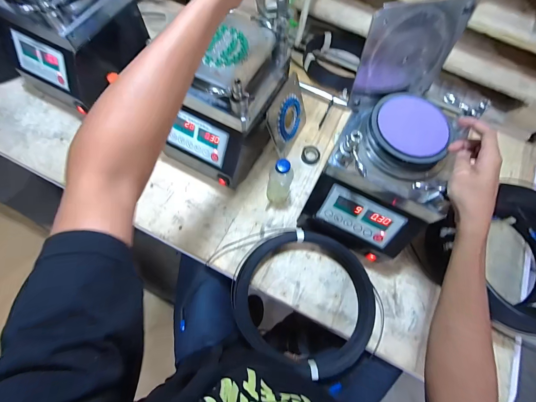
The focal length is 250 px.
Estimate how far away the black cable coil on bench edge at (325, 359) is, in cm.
56.8
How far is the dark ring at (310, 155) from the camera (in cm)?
72.0
